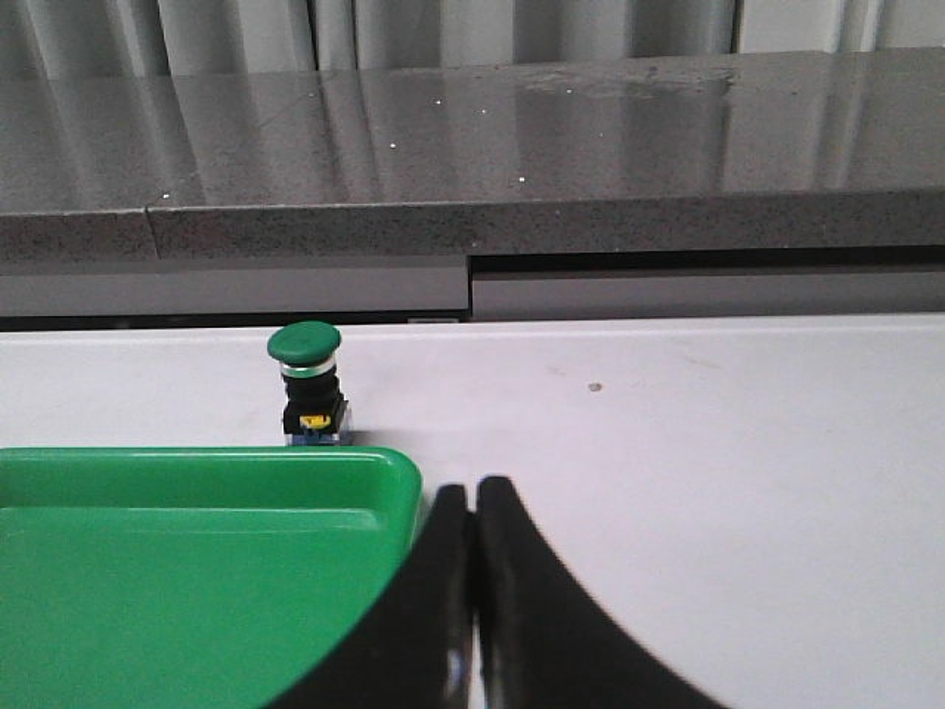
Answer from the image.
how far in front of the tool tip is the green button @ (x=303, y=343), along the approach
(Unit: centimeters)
25.3 centimeters
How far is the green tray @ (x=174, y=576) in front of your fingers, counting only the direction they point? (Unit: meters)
0.181 meters
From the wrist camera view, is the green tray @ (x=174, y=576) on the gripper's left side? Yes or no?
Yes
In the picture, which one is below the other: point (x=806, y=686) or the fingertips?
Point (x=806, y=686)
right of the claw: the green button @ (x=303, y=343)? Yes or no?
No
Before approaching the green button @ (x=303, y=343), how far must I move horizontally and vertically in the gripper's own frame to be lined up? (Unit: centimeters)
Left by 9.0 centimeters / down by 6.4 centimeters
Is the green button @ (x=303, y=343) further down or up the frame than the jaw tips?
Up
